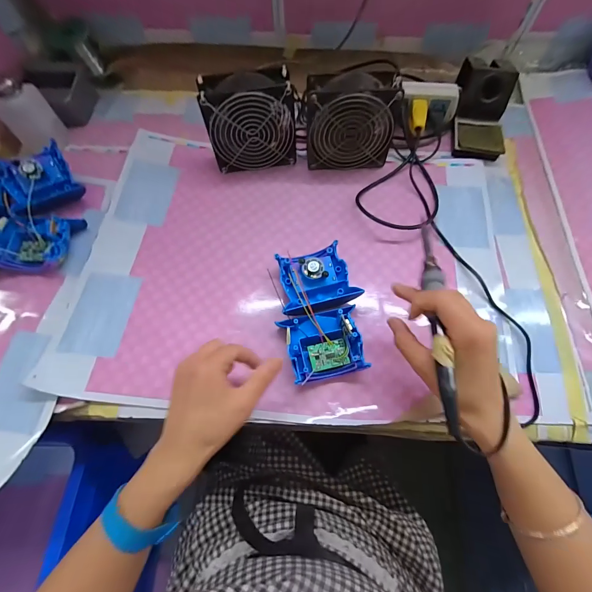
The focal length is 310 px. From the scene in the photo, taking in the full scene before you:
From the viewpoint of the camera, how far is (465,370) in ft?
0.819

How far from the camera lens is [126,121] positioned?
1.818ft

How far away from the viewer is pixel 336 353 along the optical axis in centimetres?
34.7

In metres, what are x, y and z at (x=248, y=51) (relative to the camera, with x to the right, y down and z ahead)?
(-0.086, -0.446, 0.586)

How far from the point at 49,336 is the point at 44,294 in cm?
7.2

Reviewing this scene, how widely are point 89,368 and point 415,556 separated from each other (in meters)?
0.466

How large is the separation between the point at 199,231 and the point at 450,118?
0.436 m

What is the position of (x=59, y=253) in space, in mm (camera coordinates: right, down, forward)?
(-305, -55, 410)

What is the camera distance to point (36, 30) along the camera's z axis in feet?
1.816

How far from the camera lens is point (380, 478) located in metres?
0.476

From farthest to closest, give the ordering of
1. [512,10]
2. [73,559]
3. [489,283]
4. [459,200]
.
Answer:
[512,10] > [459,200] > [489,283] > [73,559]

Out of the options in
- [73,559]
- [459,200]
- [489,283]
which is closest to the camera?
[73,559]

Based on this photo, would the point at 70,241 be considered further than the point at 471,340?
Yes

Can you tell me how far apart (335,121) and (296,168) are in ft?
0.319

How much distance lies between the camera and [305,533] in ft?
1.146

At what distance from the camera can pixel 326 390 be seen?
1.157ft

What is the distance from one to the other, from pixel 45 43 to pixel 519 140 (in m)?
0.826

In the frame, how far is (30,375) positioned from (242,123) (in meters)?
0.396

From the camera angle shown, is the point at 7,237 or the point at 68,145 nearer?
the point at 7,237

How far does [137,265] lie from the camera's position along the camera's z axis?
0.426 meters

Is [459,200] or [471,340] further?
[459,200]

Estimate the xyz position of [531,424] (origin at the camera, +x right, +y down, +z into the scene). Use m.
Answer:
(0.260, 0.141, 0.331)

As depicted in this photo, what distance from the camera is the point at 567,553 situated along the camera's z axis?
0.235 m
